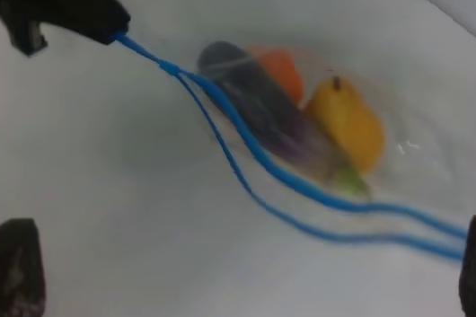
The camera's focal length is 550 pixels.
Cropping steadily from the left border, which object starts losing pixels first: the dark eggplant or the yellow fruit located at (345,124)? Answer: the dark eggplant
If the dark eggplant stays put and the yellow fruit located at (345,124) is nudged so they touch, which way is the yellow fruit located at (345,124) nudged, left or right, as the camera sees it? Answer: left
